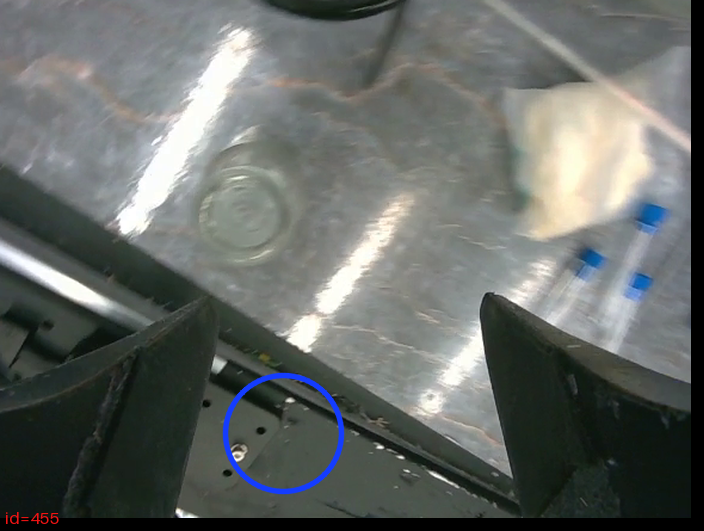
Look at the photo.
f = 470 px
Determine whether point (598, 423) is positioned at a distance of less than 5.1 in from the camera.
yes
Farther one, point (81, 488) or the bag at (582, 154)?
I'd go with the bag at (582, 154).
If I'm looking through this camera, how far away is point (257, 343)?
11.7 in, roughly.
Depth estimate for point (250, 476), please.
12.7 in, roughly.
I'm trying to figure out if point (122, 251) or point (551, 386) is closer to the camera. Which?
Point (551, 386).
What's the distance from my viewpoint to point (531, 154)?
Approximately 9.5 in.
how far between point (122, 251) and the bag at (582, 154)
approx 10.2 in
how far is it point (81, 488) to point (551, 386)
Around 3.5 in, point to point.
